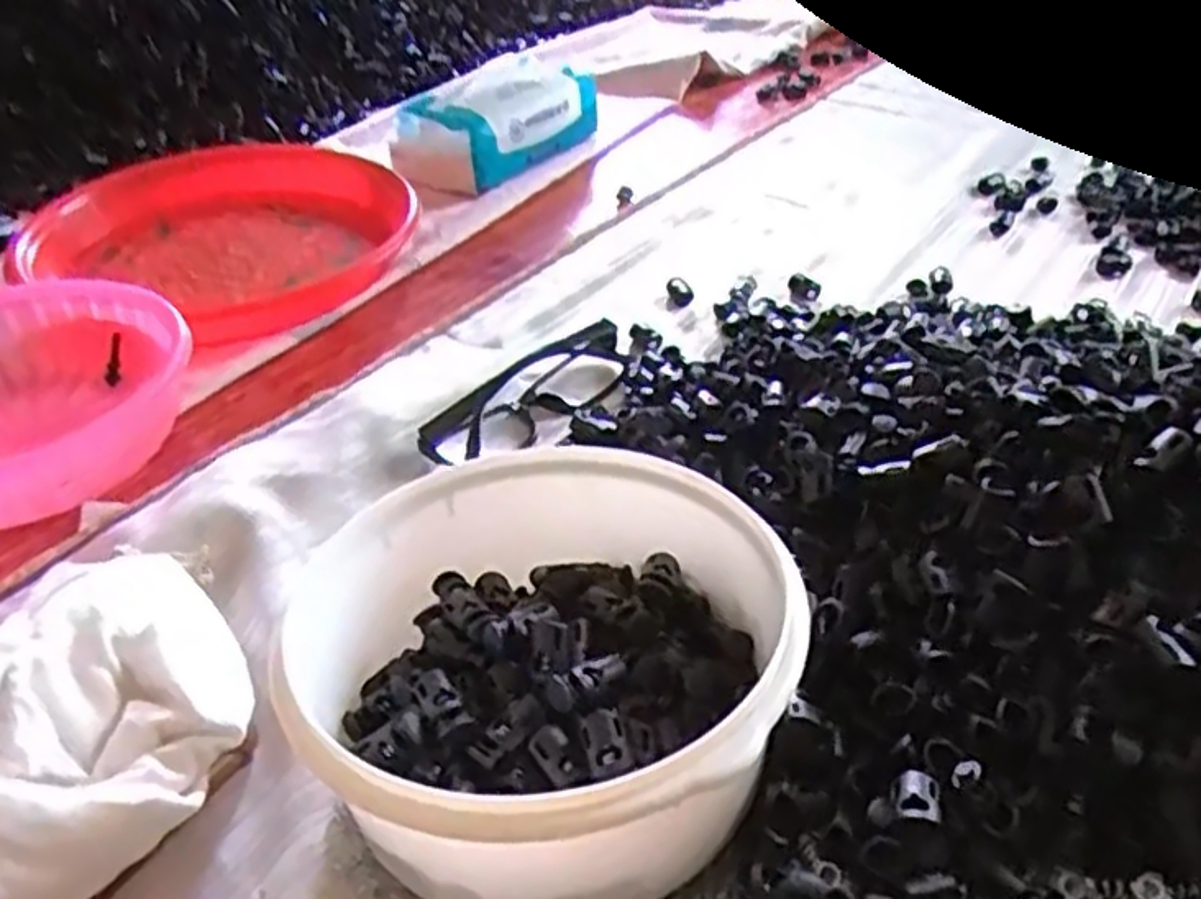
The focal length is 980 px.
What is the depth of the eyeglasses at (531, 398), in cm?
51.4
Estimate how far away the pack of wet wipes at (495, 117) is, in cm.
79.9
